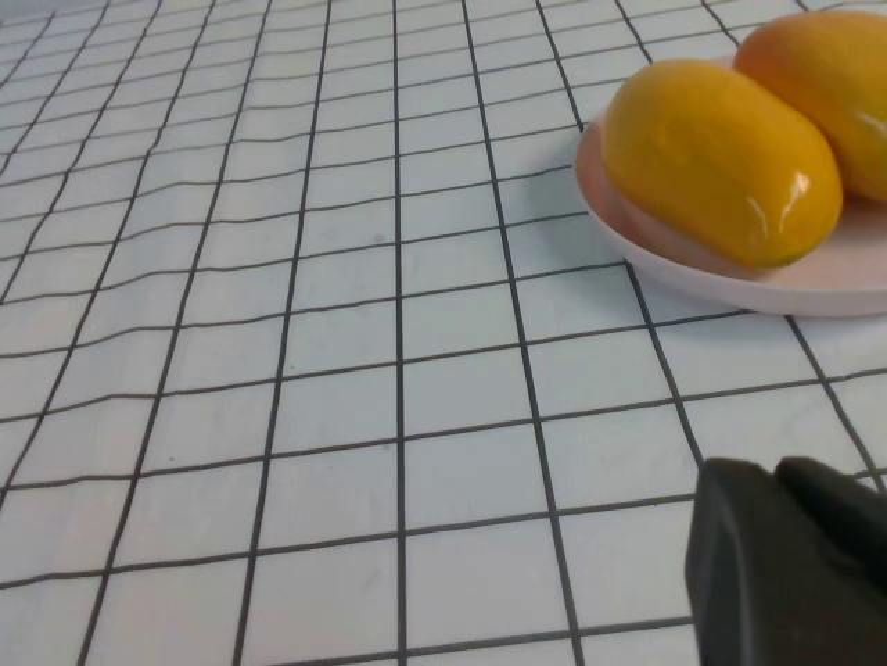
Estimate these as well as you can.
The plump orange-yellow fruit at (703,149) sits 11.9 inches from the camera.
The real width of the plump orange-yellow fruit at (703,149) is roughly 2.4 inches.
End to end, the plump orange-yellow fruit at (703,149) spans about 3.9 inches.
